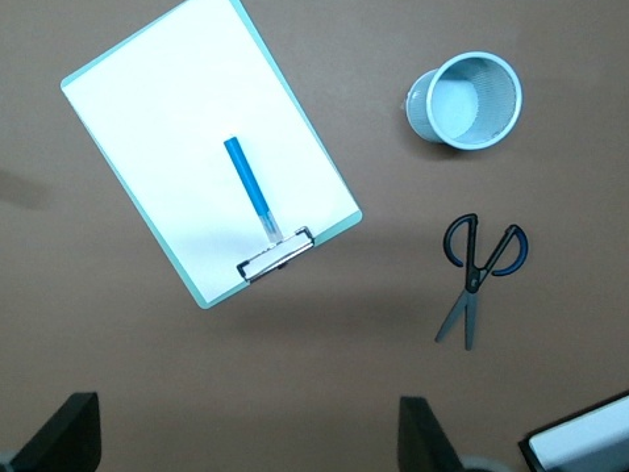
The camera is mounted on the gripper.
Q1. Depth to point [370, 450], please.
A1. 25.3 inches

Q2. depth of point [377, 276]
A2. 23.9 inches

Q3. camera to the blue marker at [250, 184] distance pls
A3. 22.2 inches

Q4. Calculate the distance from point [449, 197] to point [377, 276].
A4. 4.9 inches

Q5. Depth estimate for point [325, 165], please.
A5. 22.9 inches

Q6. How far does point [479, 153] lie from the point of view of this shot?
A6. 23.1 inches

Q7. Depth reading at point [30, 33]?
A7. 21.4 inches

